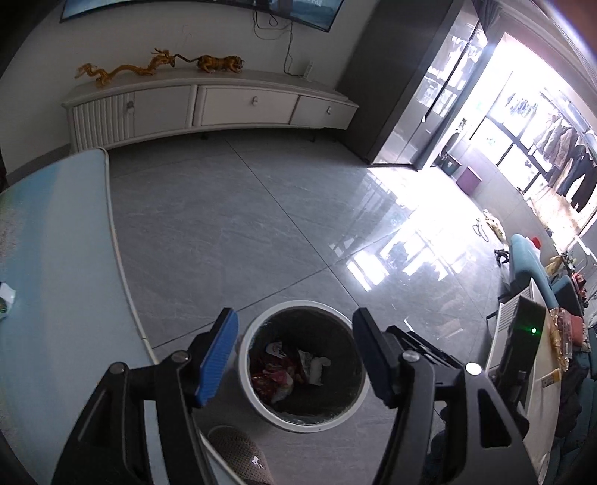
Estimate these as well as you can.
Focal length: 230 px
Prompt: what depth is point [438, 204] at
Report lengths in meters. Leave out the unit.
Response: 1.81

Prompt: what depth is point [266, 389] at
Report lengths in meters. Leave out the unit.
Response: 0.46

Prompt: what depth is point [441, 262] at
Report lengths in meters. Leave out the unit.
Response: 1.23

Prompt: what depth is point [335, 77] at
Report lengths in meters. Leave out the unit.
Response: 1.43

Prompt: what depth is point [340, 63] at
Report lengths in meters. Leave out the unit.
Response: 1.32

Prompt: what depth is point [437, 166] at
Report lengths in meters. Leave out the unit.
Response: 2.84

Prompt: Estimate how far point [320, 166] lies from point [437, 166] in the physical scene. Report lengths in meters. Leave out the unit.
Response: 2.63

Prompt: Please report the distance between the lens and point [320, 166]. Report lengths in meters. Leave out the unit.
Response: 1.34

